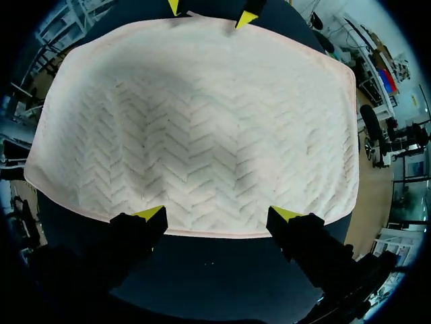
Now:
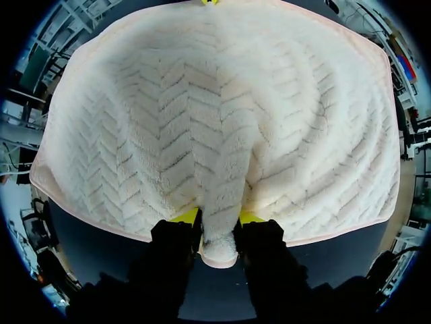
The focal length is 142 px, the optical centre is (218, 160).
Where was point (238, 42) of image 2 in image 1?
[210, 71]
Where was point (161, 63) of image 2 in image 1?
[149, 85]
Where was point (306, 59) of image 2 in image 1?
[265, 84]
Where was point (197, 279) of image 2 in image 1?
[173, 259]
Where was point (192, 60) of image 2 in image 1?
[173, 85]
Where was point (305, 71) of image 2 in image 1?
[261, 96]
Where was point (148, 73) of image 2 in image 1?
[138, 92]
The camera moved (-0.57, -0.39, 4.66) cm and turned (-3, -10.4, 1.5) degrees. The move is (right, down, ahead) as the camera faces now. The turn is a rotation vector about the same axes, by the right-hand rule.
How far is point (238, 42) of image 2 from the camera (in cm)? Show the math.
In image 1: (210, 71)
Lens distortion: too large to triangulate
Depth: about 11.2 cm
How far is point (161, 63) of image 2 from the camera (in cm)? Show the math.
In image 1: (149, 85)
Lens distortion: too large to triangulate
Depth: about 11.6 cm
